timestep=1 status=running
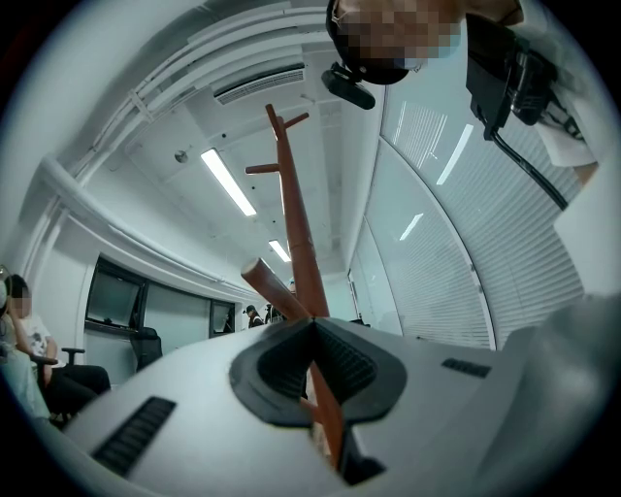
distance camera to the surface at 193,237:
2.4 metres
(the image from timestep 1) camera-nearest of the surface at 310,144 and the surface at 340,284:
the surface at 310,144
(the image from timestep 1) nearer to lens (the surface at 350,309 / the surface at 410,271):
the surface at 410,271
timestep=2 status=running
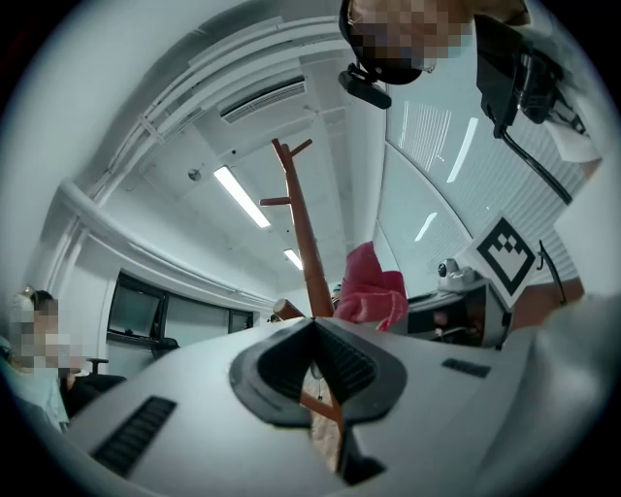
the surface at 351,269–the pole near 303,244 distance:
0.1 metres
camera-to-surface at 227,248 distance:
3.2 metres
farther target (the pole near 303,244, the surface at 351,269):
the pole near 303,244
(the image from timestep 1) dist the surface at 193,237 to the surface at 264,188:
1.7 metres
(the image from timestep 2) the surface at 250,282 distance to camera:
3.6 metres
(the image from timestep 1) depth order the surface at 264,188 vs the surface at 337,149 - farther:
the surface at 264,188
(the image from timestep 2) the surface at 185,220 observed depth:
2.3 metres
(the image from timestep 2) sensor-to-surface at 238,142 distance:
1.6 metres
